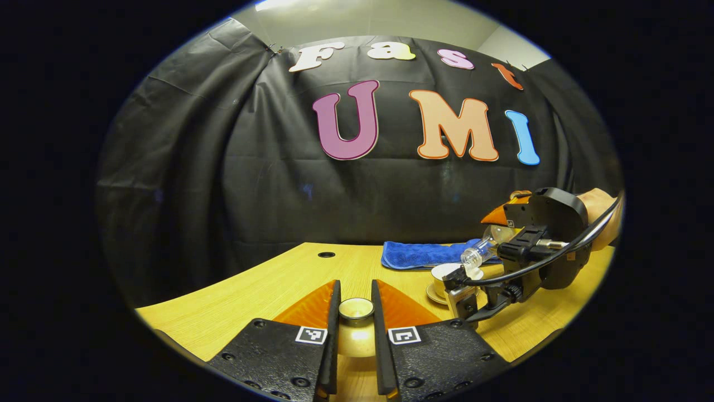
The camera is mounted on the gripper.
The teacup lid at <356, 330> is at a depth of 91 millimeters.
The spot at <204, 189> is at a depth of 432 millimeters.
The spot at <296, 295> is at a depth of 257 millimeters.
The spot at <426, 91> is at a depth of 497 millimeters.
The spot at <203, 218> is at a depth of 431 millimeters.
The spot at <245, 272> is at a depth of 324 millimeters.
